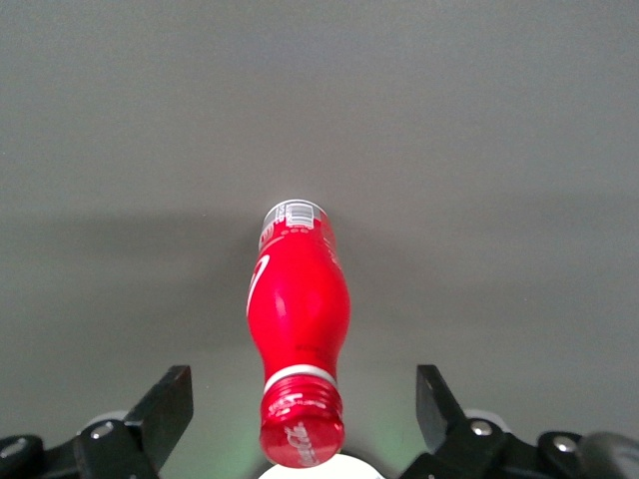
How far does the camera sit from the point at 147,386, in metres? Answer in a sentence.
The depth of the point at 147,386 is 0.335 metres.
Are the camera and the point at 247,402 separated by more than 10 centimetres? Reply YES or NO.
YES
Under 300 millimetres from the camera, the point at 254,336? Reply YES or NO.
YES
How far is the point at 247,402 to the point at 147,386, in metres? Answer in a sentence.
A string stretched from the point at 247,402 to the point at 147,386 would measure 0.088 metres.
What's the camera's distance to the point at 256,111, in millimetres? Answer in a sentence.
The distance from the camera to the point at 256,111 is 257 millimetres.
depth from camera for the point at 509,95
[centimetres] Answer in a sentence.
Along the camera's viewing axis, the point at 509,95 is 26.8 centimetres out.
